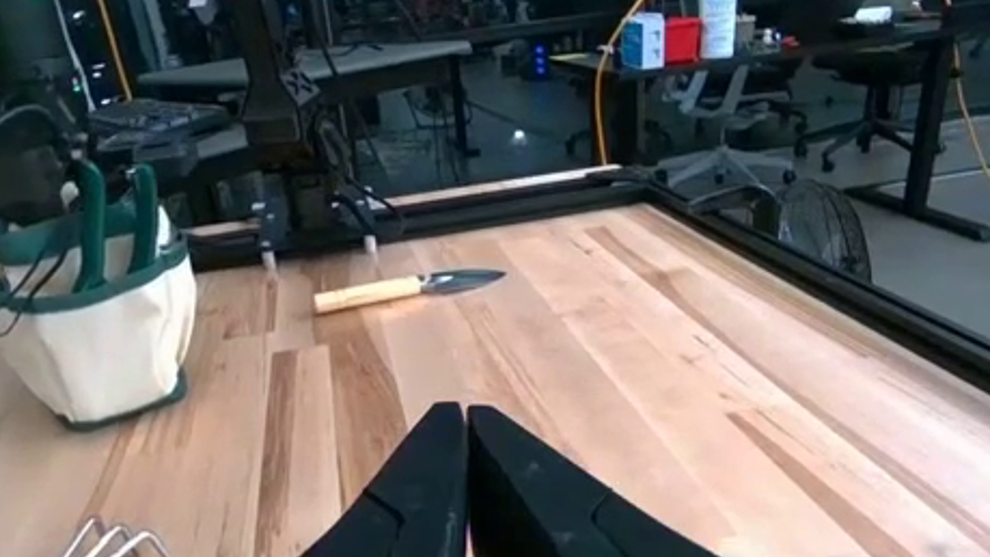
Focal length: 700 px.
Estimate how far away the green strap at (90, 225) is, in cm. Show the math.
Physical size ≈ 7.1 cm
Edge pixels: (89, 288), (91, 165)
Size in the image = √((91 - 89)² + (288 - 165)²) = 123 px
Distance = focal length × physical size / size in the image = 700 × 7.1 / 123 = 40.4 cm
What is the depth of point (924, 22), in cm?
253.0
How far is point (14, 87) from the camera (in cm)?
41.6
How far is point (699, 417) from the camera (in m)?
0.402
